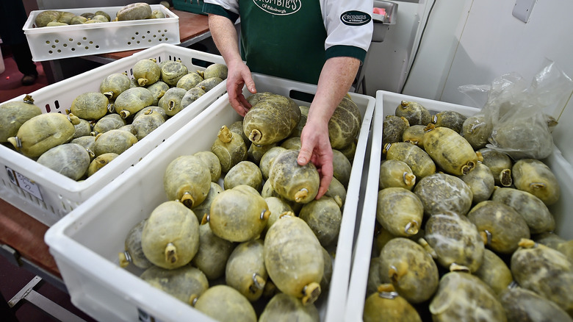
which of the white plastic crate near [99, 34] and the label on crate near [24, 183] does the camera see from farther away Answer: white plastic crate
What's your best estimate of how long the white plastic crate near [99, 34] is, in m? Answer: 0.67
